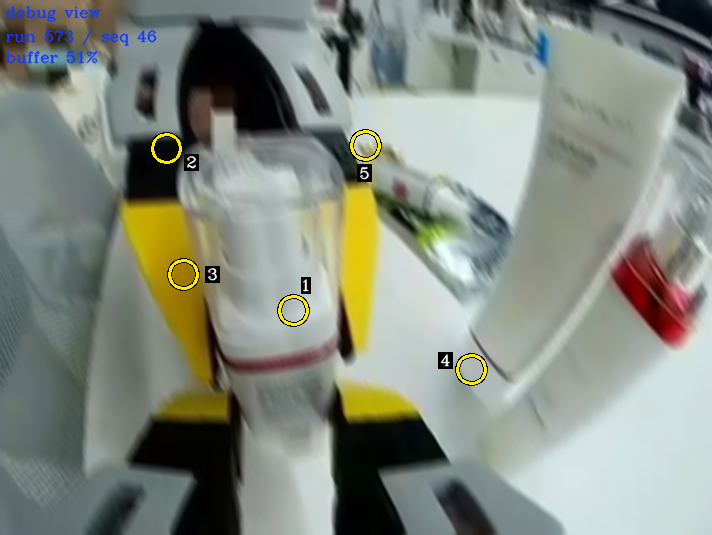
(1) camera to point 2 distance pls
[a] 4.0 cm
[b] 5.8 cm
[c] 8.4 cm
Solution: c
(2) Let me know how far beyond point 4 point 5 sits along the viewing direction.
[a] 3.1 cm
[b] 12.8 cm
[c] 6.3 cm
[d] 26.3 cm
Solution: d
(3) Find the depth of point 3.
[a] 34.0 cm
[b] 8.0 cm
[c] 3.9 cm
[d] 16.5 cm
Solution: b
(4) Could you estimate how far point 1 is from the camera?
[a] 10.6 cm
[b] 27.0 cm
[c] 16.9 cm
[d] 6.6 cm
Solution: d
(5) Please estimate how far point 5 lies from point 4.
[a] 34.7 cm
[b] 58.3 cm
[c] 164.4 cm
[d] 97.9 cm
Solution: a
